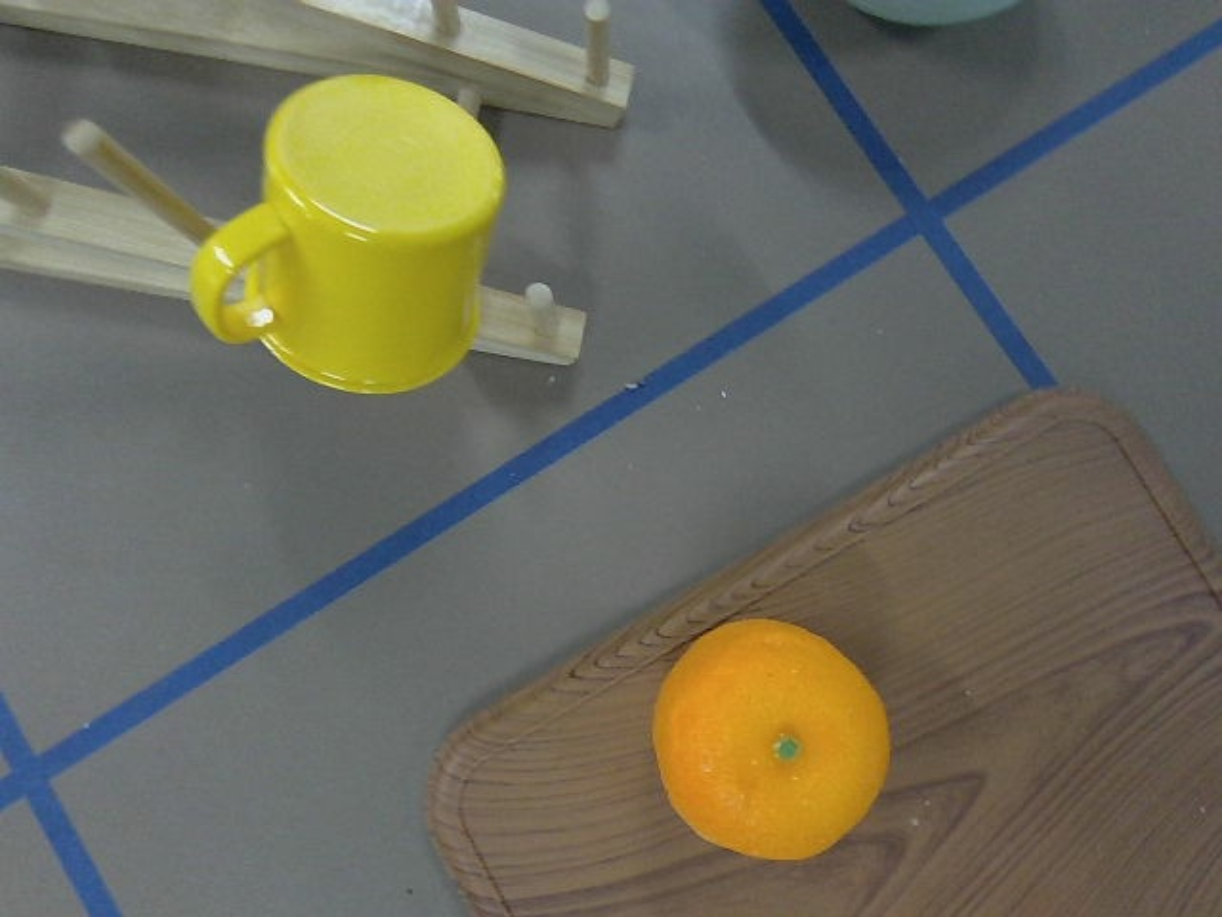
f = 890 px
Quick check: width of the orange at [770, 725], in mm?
Something like 67 mm.

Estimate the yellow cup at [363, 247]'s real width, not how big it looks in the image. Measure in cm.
About 6.0 cm, judging by the image.

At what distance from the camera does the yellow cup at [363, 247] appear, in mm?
The camera is 218 mm from the yellow cup at [363, 247].

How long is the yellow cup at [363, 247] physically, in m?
About 0.086 m.

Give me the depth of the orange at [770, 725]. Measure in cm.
Looks like 24.6 cm.

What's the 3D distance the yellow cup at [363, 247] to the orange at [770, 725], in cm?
Just about 16.6 cm.

